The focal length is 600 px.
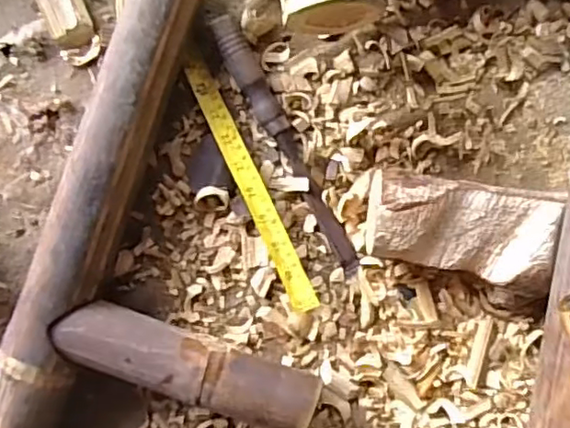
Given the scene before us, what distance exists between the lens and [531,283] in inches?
17.92

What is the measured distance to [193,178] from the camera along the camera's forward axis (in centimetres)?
52.7

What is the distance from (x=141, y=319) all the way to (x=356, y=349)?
17.9cm

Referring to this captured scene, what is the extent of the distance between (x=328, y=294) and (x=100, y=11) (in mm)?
319

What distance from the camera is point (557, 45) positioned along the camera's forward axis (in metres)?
0.48

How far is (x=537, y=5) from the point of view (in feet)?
1.60

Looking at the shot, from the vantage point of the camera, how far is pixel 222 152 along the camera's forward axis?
0.51 meters

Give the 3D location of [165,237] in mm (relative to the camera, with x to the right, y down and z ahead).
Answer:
(-104, 19, 533)

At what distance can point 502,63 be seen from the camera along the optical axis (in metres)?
0.49

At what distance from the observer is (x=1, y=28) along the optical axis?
542mm

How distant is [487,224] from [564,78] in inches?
5.93

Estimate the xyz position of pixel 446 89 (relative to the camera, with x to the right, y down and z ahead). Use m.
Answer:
(0.138, -0.106, 0.500)

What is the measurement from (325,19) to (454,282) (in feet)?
0.78

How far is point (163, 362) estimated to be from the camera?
477 millimetres

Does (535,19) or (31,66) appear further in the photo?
(31,66)

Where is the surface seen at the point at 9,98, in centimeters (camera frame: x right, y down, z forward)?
(-24.4, -10.3, 54.0)

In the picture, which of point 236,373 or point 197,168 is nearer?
point 236,373

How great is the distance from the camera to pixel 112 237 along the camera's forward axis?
49.3 centimetres

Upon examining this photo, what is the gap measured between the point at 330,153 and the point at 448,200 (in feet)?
0.36

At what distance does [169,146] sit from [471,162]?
261mm
